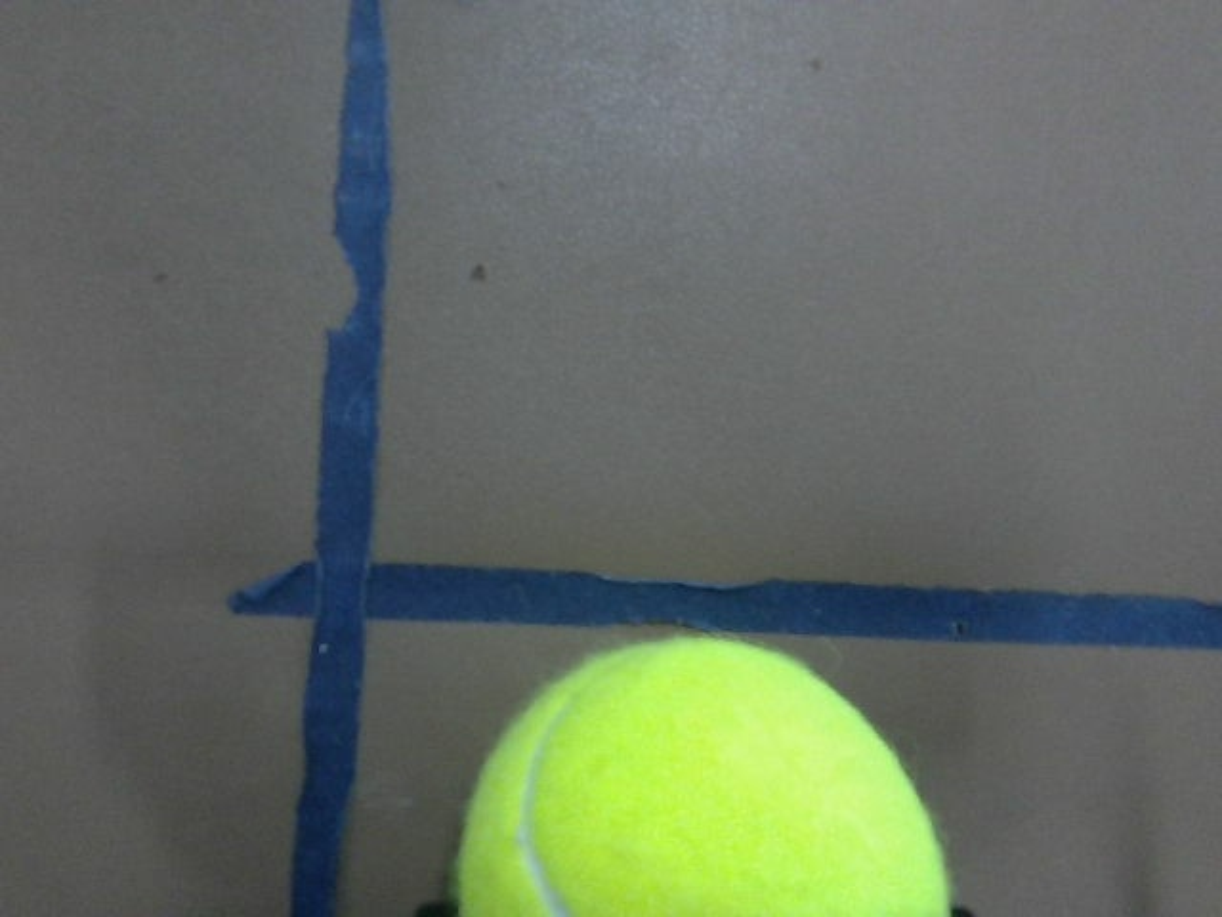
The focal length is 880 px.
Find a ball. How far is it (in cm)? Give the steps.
Pixel: (690, 774)
Opposite edges: (480, 777), (907, 777)
Size in the image = 907 - 480 = 427 px
Actual size ~ 6.9 cm
Depth = focal length * actual size / size in the image = 880 * 6.9 / 427 = 14.2 cm
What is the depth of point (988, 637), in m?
0.17
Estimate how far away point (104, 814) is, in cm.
15.3
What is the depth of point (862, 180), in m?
0.17
